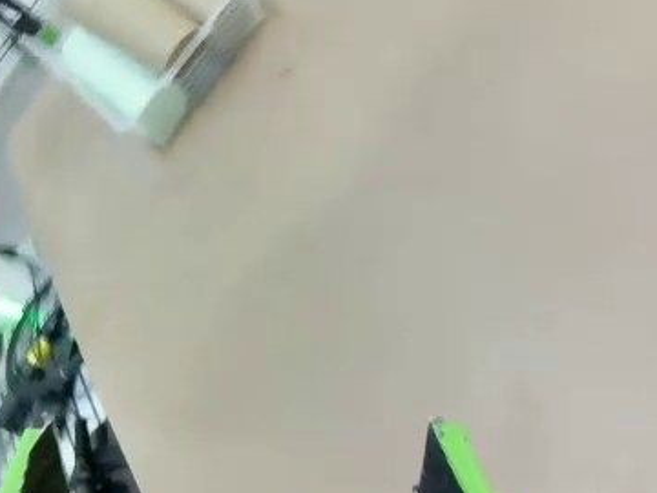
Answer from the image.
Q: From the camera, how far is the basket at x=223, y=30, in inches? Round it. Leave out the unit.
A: 27
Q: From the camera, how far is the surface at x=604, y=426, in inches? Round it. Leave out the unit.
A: 14
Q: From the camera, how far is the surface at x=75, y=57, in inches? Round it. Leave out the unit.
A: 30
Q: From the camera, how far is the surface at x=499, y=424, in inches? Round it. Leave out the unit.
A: 15
